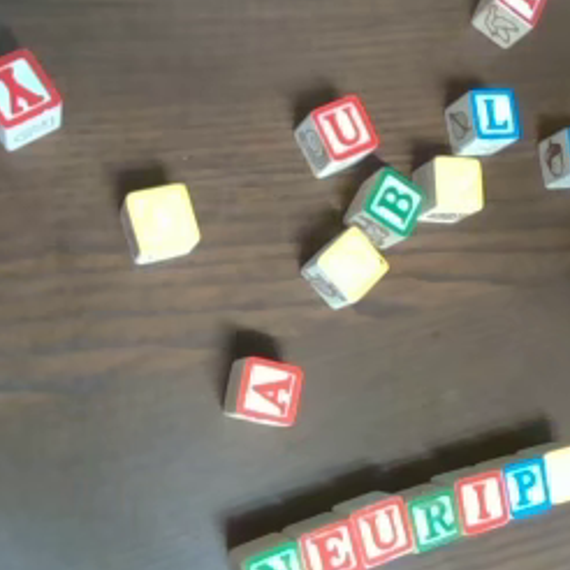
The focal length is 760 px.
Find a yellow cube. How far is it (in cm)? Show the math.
Location: (158, 221)
Opposite edges: (151, 187), (168, 257)
Span in the image = √((168 - 151)² + (257 - 187)²) = 72 px
True span ≈ 3.4 cm
Distance from the camera = focal length · true span / span in the image = 760 · 3.4 / 72 = 35.9 cm
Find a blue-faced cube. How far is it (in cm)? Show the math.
Location: (483, 123)
Opposite edges: (447, 129), (518, 115)
Span in the image = √((518 - 447)² + (129 - 115)²) = 72 px
True span ≈ 4.2 cm
Distance from the camera = focal length · true span / span in the image = 760 · 4.2 / 72 = 44.3 cm
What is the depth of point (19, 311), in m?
0.36
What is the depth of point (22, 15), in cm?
37.5
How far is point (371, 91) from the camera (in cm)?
44.6
